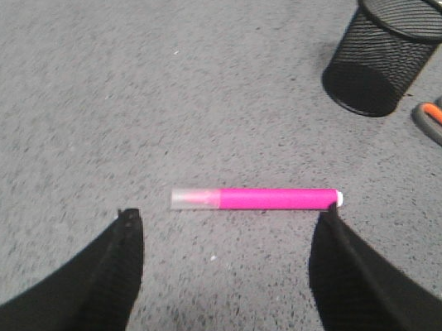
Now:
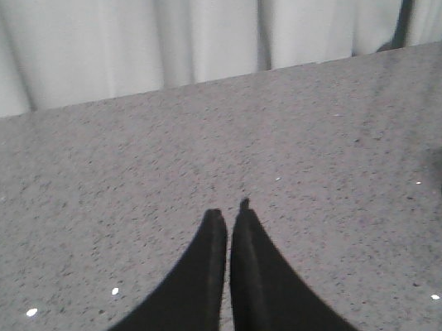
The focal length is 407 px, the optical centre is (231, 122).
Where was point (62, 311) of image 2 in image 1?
out of view
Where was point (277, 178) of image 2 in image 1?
[175, 52]
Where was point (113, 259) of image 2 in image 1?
out of view
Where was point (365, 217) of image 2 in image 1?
[250, 91]
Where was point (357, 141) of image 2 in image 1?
[257, 28]
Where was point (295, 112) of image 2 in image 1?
out of view
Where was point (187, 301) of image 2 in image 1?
on the gripper
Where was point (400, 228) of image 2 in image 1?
[278, 102]
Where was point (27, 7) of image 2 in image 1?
out of view
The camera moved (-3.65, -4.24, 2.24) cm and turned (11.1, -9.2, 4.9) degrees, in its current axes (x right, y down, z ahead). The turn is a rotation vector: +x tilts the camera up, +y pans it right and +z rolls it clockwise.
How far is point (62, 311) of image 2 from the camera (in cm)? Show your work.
Same point in image 1: out of view, so can't triangulate
Depth ≈ 28.9 cm
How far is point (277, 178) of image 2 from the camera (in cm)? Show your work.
Same point in image 1: (175, 52)
Lens distortion: small
With the camera's turn undone = (175, 52) rotated by (-11.1, 9.2, -4.9) degrees = (239, 134)
Shift in y = 134 - 178 = -44 px
Pixels from centre = 134 - 122 = 12 px
Depth = (focal length × move down - pixels from centre × move ahead) / shift = (407 × (-4.24) - 12 × 2.24) / (-44) = (-1725.68 - 26.88) / (-44) = -1752.56 / (-44) = 39.8 cm
